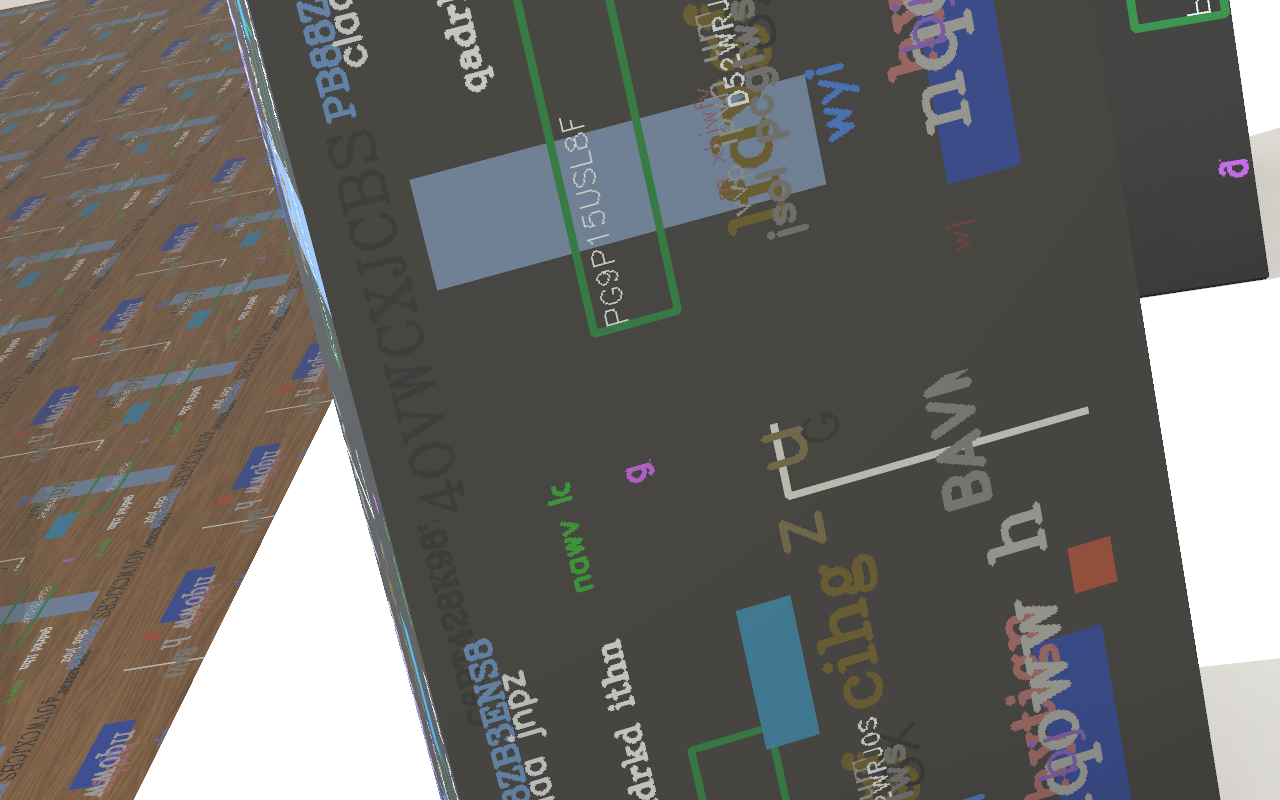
Operator: What's the distance between point (1118, 474) and point (1063, 577)? Measure in metres.
Robot: Approx. 0.015 meters
Operator: Judge whether point (1063, 577) lies more than 0.2 meters away from the camera. Write 1 for yes and 0 for no.
Robot: 1
Operator: Camera distance of point (174, 370)? Measure in metres.
Robot: Approx. 3.044 meters
Operator: Estimate the distance from the camera to point (238, 35). Measure in metres.
Robot: Approx. 0.376 meters
Operator: How far into the scene is point (499, 215), counting from the camera? Measure in metres.
Robot: Approx. 0.335 meters
Operator: What's the distance to point (1084, 454) from the camera position? Measure in metres.
Robot: Approx. 0.360 meters
Operator: Less than 6 meters from the camera: is that where point (226, 406) is? Write 1 for yes and 0 for no.
Robot: 1
Operator: From the camera, how far is point (1118, 474)? Measure in metres.
Robot: Approx. 0.362 meters
